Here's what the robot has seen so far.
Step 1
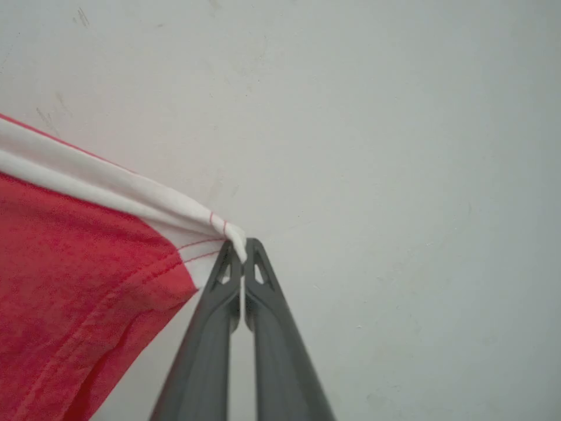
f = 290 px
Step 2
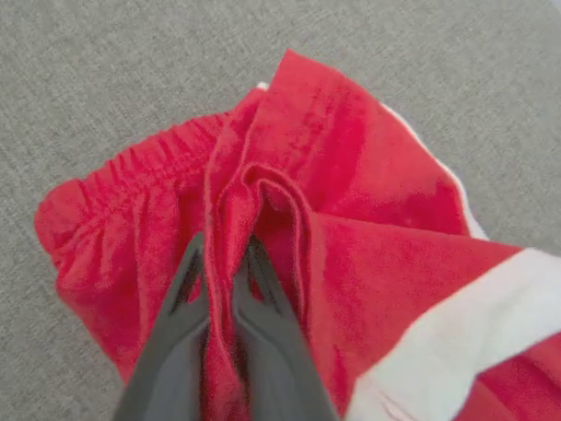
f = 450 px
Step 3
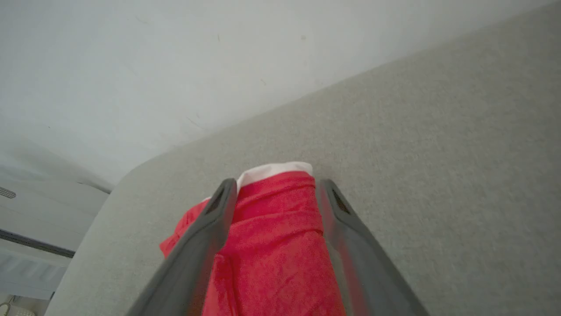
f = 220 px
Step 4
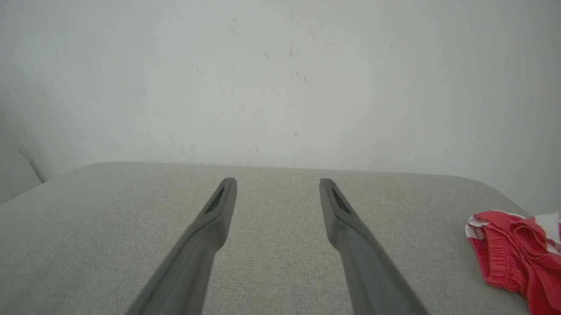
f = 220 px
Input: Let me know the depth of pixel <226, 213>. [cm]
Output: 8.9 cm from the camera.
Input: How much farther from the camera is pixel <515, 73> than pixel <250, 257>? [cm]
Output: 19.6 cm behind.
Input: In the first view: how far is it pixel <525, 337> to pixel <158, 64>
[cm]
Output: Approximately 43.2 cm.
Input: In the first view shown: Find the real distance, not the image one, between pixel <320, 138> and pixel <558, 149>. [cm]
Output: Best guess: 19.8 cm.
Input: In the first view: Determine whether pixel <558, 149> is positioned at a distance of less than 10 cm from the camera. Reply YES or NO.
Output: NO
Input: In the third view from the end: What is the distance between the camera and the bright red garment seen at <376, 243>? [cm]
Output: I'd estimate 10.9 cm.
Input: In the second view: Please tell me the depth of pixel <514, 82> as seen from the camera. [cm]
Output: Estimated at 21.9 cm.
